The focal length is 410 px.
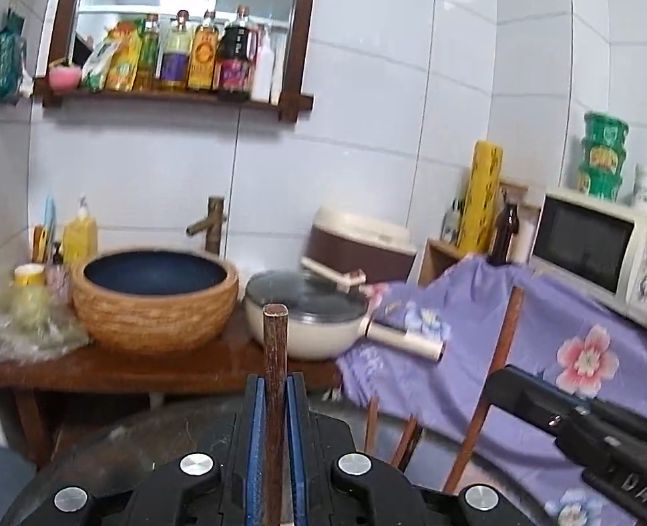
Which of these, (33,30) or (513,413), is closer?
(513,413)

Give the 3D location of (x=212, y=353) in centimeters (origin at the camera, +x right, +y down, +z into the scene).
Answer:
(-23.5, 19.4, 84.0)

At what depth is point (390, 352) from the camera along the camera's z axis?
0.894 metres

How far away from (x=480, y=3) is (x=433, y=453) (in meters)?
1.468

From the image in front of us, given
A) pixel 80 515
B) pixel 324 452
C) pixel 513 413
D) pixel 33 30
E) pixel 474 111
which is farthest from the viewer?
pixel 474 111

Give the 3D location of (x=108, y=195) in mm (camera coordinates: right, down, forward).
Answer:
(-584, -192, 1003)

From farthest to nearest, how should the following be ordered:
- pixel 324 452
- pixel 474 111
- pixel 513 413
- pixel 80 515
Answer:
1. pixel 474 111
2. pixel 513 413
3. pixel 324 452
4. pixel 80 515

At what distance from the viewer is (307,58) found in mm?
1092

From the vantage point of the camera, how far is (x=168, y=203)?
107.4cm

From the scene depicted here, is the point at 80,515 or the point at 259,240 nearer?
the point at 80,515

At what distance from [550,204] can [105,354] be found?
1185mm

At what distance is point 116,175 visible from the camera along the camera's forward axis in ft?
3.274

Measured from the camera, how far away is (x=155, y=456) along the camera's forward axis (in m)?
0.523

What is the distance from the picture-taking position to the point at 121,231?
3.426 ft

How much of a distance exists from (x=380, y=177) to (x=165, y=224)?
26.65 inches

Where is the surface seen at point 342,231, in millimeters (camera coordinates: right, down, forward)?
(48, -79, 1046)

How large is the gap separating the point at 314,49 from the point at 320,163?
0.348 metres

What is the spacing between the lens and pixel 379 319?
3.010 feet

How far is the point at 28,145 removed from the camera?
863mm

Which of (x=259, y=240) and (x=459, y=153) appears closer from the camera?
(x=259, y=240)

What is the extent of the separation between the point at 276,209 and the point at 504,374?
1.069 meters

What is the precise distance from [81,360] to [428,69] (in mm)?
1303

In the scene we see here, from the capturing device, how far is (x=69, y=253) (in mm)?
921
